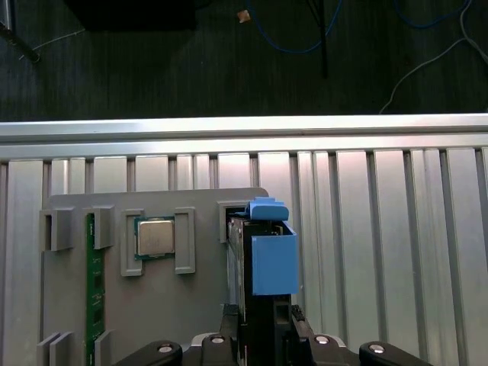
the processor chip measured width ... 32 mm
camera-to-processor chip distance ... 267 mm
